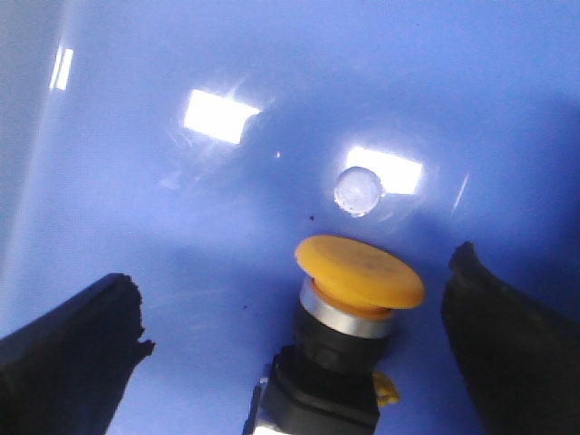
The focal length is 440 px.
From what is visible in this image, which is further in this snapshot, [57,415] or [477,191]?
[477,191]

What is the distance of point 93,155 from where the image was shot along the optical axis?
15.2 centimetres

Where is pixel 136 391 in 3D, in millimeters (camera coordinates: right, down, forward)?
(-55, 70, 161)

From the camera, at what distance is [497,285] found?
96 millimetres

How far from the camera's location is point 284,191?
0.494ft

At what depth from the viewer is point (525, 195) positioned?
0.481 ft

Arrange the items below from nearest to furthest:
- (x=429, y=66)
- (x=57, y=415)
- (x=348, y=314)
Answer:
(x=57, y=415) < (x=348, y=314) < (x=429, y=66)

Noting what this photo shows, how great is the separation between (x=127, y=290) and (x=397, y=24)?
112mm

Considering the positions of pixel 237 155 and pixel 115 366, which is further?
pixel 237 155

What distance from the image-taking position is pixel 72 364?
0.08 m

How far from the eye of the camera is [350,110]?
147 millimetres

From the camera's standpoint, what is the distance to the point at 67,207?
15.4 centimetres

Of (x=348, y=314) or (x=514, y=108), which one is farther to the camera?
(x=514, y=108)

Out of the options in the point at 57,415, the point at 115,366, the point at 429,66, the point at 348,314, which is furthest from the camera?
the point at 429,66

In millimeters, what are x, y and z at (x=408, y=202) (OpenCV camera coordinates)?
(39, 2, 149)

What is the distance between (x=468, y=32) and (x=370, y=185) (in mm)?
57

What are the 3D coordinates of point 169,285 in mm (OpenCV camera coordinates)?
(-43, 31, 156)

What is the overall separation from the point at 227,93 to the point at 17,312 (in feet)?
0.35

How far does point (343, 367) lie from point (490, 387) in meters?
0.04

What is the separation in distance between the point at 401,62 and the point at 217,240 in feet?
0.28

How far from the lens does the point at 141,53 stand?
0.15 metres

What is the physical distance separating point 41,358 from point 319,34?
0.12 m

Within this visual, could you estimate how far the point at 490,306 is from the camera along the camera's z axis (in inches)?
3.68
